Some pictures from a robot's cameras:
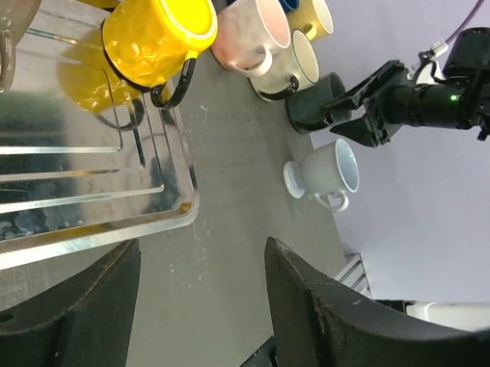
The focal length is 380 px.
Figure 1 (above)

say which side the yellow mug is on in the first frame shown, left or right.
left
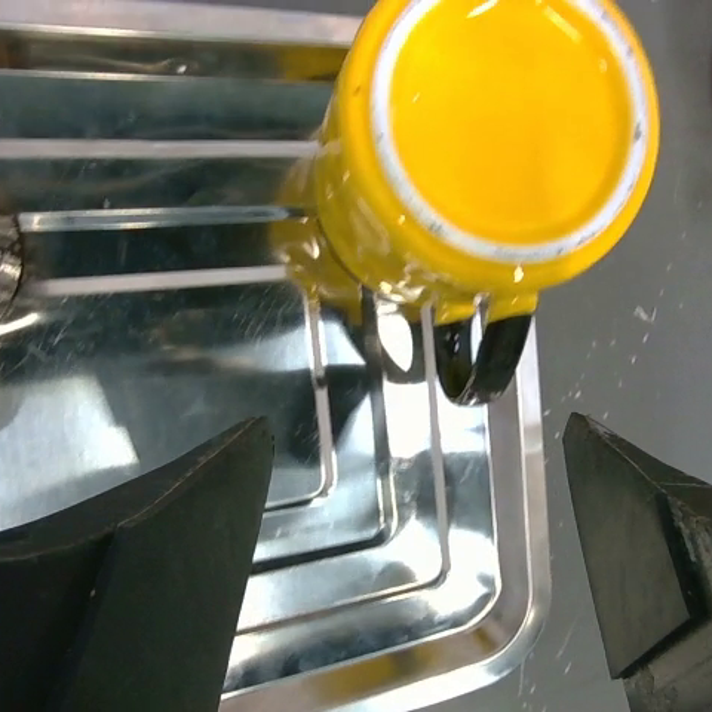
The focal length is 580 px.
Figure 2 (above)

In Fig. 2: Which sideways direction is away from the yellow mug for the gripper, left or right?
left
